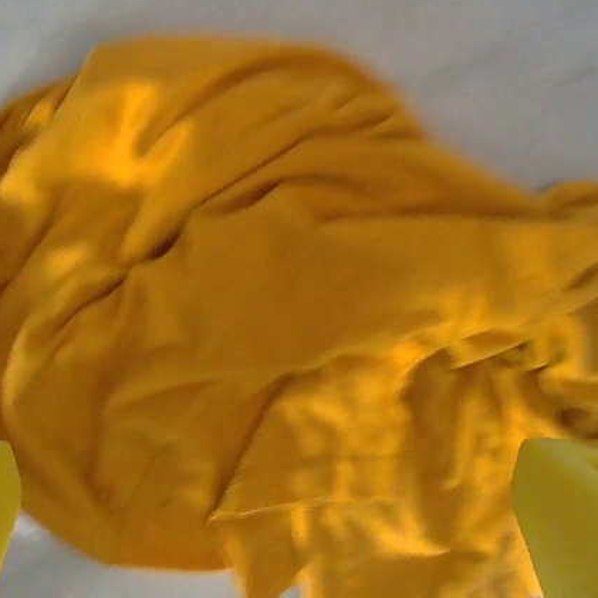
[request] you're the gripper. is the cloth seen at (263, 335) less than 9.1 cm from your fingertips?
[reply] No.
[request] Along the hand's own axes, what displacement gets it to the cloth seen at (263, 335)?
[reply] Right: 0.1 cm, down: 8.6 cm and forward: 16.8 cm.
